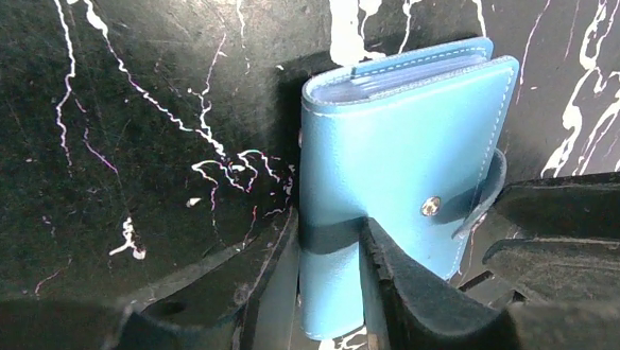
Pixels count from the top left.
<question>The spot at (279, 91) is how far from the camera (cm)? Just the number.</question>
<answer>12.5</answer>
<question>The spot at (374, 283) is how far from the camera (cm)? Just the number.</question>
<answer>9.9</answer>
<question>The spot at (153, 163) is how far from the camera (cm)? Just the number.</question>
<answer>11.7</answer>
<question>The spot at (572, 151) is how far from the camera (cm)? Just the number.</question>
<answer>25.6</answer>
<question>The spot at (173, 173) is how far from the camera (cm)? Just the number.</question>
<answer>12.2</answer>
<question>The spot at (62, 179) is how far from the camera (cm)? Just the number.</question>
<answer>10.7</answer>
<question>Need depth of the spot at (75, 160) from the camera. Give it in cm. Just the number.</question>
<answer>10.6</answer>
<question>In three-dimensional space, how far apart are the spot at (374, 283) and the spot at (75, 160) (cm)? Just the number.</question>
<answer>7.2</answer>
